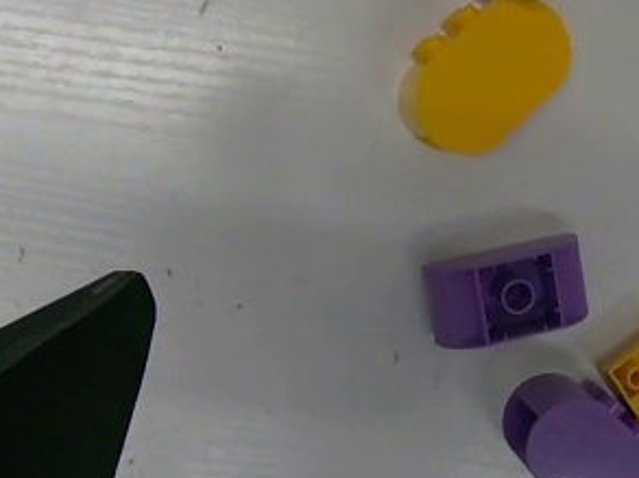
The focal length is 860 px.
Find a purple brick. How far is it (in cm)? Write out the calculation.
Position in the image: (526, 289)
Edges: (431, 310), (584, 277)
Apparent size = √((584 − 431)² + (310 − 277)²) = 157 px
True size ≈ 6.1 cm
Depth = focal length × true size / apparent size = 860 × 6.1 / 157 = 33.4 cm
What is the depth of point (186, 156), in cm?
31.3
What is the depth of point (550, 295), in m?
0.328
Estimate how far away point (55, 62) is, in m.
0.301
